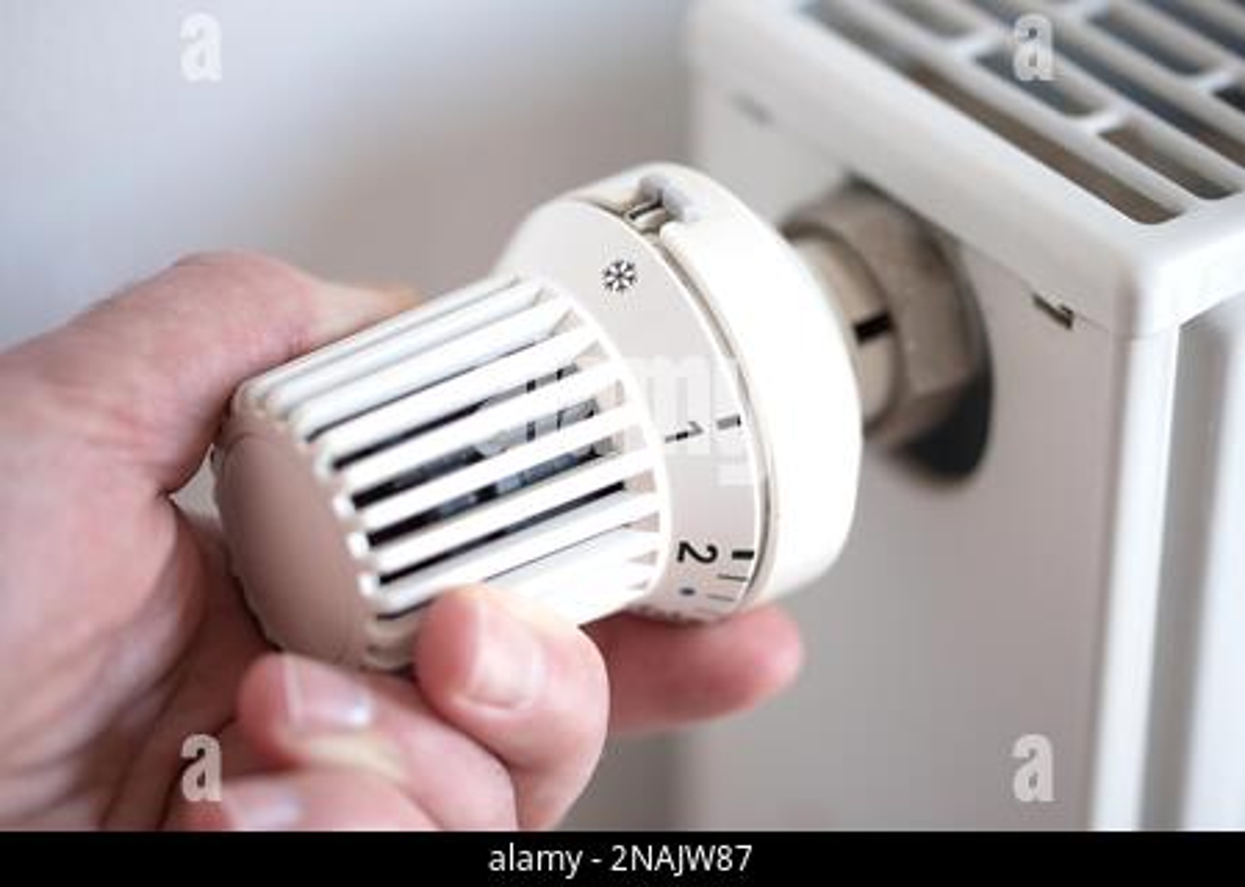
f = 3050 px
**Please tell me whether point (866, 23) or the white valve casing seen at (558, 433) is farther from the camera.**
point (866, 23)

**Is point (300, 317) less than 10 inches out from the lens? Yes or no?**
No

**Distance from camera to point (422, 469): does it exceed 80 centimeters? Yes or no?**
No

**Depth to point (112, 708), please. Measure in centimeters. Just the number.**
37.6

